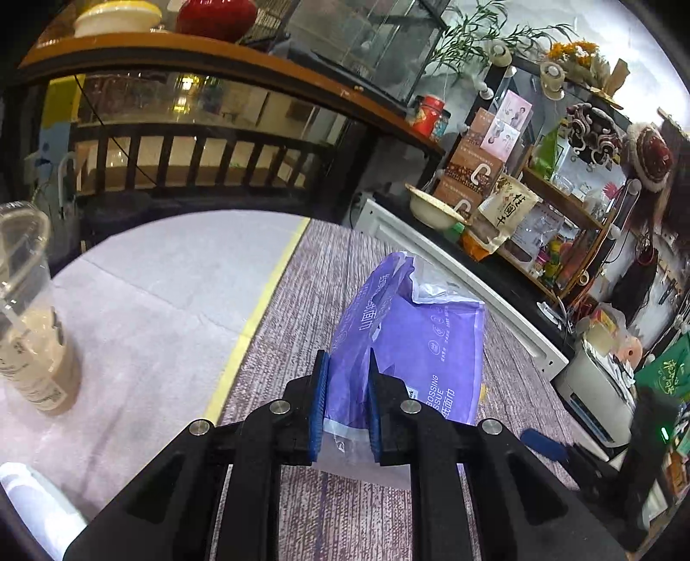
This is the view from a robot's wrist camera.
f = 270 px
| farther from lens, point (385, 152) or point (140, 424) | point (385, 152) |
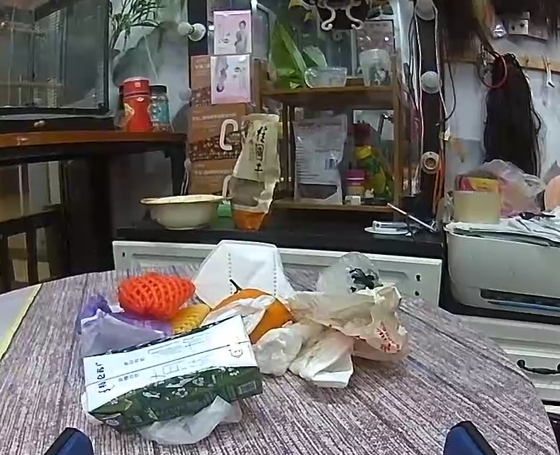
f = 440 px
| farther from lens, point (86, 27) or point (167, 445) | point (86, 27) |
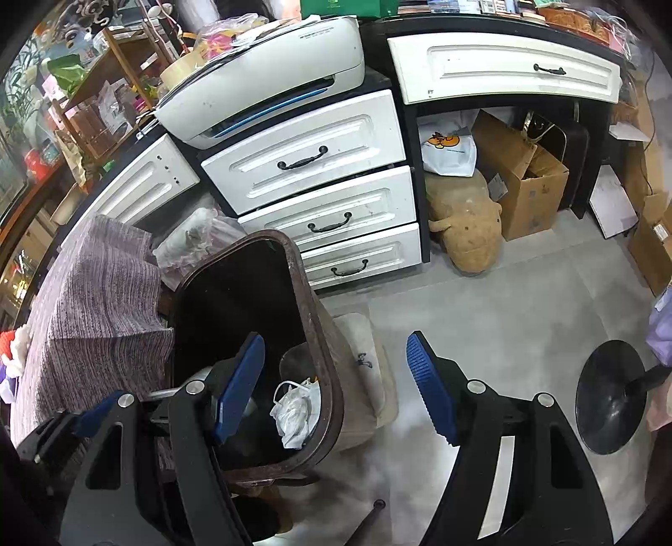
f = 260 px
| farther from lens, point (180, 136) or point (482, 400) | point (180, 136) |
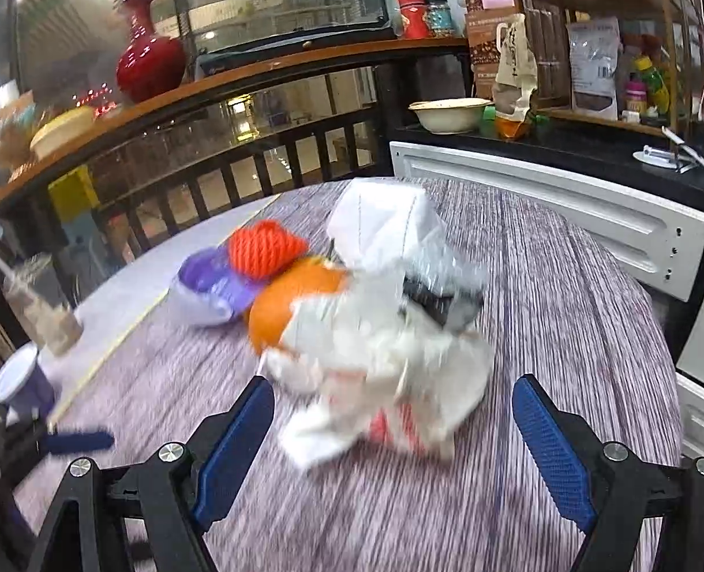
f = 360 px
| farther from lens, point (612, 56) or point (253, 353) | point (612, 56) |
